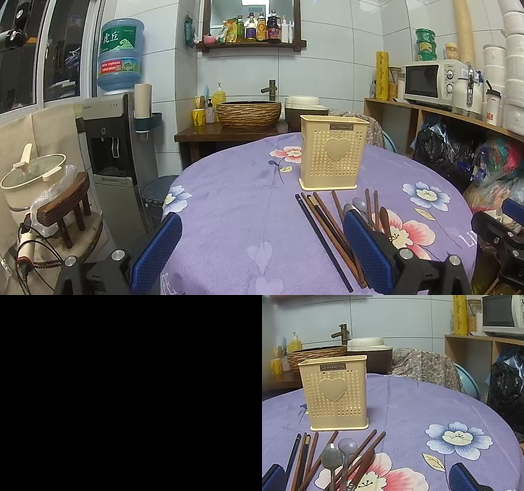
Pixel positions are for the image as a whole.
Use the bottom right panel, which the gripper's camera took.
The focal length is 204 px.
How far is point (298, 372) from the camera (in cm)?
108.4
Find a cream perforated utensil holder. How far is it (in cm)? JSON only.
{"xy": [333, 395], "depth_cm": 41.3}
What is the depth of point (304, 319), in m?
1.33
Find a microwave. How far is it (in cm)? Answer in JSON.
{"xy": [511, 310], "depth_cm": 67.9}
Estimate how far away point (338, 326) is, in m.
1.35
